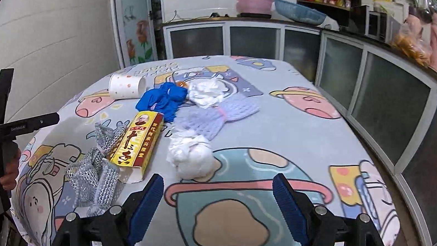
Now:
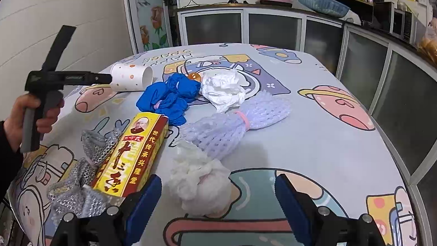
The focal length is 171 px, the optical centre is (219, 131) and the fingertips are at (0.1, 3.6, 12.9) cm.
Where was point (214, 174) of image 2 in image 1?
[200, 145]
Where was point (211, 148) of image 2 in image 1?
[197, 132]
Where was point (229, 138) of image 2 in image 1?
[211, 126]
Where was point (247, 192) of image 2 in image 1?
[226, 164]
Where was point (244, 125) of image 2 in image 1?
[222, 117]
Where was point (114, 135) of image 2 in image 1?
[121, 129]
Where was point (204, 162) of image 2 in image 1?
[193, 137]
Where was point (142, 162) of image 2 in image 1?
[147, 143]
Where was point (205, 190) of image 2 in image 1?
[194, 155]
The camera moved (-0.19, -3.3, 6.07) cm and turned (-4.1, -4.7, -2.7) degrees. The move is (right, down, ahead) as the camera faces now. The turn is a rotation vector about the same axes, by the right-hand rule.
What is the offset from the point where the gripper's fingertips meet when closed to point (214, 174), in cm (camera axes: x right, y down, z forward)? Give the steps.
In image 1: (200, 145)
Lens distortion: small
Without the rotation = (200, 145) rotated by (4.1, 4.7, 2.7) degrees = (214, 132)
Disparity in y = 132 - 174 = -42 px
Pixels from centre = 132 - 131 = 1 px
Depth = (focal length * move down - pixels from centre * move ahead) / disparity = (171 * (-3.3) - 1 * 6.07) / (-42) = (-564.3 - 6.07) / (-42) = -570.37 / (-42) = 13.6 cm
Right of the camera = (x - centre x) * depth / focal length = (214 - 219) * 13.6 / 171 = -0.4 cm
Down from the camera = (y - centre y) * depth / focal length = (174 - 131) * 13.6 / 171 = 3.4 cm
Offset = (right, down, depth) - fingertips = (-0.4, 3.4, 13.6) - (0.1, 3.6, 12.9) = (-0.5, -0.2, 0.7) cm
Would the fingertips close on that exact spot? maybe
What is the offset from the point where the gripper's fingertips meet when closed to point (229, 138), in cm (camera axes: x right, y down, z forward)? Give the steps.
In image 1: (211, 126)
Lens distortion: small
Without the rotation = (211, 126) rotated by (4.1, 4.7, 2.7) degrees = (226, 114)
Disparity in y = 114 - 138 = -24 px
Pixels from centre = 114 - 131 = -17 px
Depth = (focal length * move down - pixels from centre * move ahead) / disparity = (171 * (-3.3) - (-17) * 6.07) / (-24) = (-564.3 - (-103.19)) / (-24) = -461.11 / (-24) = 19.2 cm
Right of the camera = (x - centre x) * depth / focal length = (229 - 219) * 19.2 / 171 = 1.1 cm
Down from the camera = (y - centre y) * depth / focal length = (138 - 131) * 19.2 / 171 = 0.8 cm
Offset = (right, down, depth) - fingertips = (1.1, 0.8, 19.2) - (0.1, 3.6, 12.9) = (1.0, -2.8, 6.3) cm
Would the fingertips close on that exact spot? no
